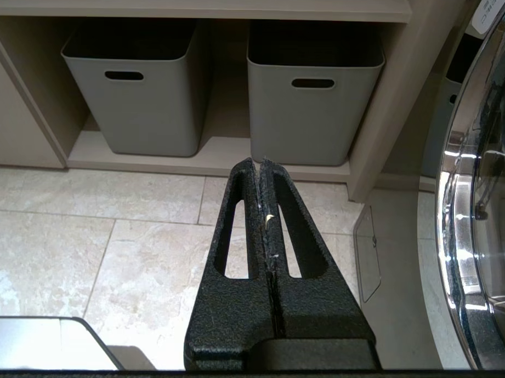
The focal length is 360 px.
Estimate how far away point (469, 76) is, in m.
0.361
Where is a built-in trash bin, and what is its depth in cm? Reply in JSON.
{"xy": [301, 51], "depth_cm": 89.0}
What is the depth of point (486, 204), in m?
0.369
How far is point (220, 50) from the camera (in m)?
1.087
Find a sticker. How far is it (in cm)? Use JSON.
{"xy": [488, 1], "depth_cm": 34.5}
